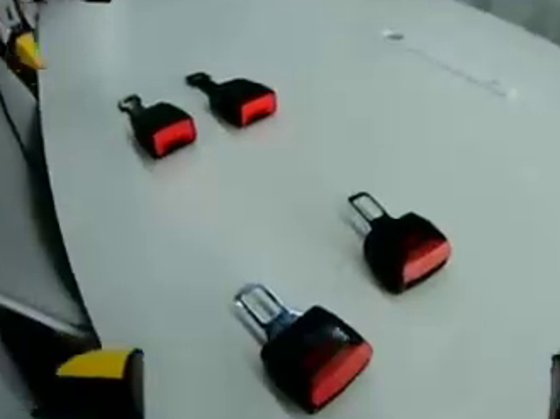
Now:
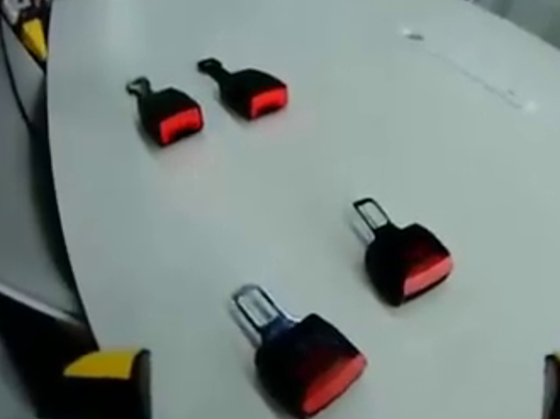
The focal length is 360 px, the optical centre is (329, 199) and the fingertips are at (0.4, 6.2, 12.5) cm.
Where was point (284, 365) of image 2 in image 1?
[290, 359]
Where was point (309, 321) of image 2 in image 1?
[312, 313]
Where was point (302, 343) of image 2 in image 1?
[307, 336]
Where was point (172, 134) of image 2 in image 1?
[166, 146]
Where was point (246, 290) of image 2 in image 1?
[249, 289]
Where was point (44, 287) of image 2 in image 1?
[49, 300]
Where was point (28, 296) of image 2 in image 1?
[32, 309]
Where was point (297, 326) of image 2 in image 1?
[301, 320]
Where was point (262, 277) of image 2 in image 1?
[263, 276]
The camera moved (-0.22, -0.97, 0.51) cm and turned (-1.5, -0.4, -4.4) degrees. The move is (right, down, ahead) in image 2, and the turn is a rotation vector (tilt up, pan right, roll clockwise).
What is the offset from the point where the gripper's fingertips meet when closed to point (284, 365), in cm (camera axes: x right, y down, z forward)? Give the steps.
Same point in image 1: (290, 359)
Lens distortion: too large to triangulate
Depth by eye: about 17.6 cm
Right of the camera: about -2.4 cm
Down from the camera: about 8.8 cm
Offset = (right, down, depth) - fingertips = (-2.4, 8.8, 17.6) - (0.4, 6.2, 12.5) = (-2.8, 2.6, 5.1) cm
Between the fingers? no
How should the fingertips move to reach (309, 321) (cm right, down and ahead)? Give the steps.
Same point in image 1: (312, 313)
Lens distortion: small
Without the rotation = (312, 313) rotated by (1.5, 0.4, 4.4) degrees = (306, 301)
Shift in y = 301 - 321 = -20 px
Pixels from centre = 301 - 199 = 102 px
Depth = (focal length * move down - pixels from centre * move ahead) / shift = (360 * (-0.97) - 102 * 0.51) / (-20) = (-349.2 - 52.02) / (-20) = -401.22 / (-20) = 20.1 cm
Right of the camera: about -1.2 cm
Down from the camera: about 7.1 cm
Offset = (right, down, depth) - fingertips = (-1.2, 7.1, 20.1) - (0.4, 6.2, 12.5) = (-1.6, 0.9, 7.6) cm
Between the fingers? no
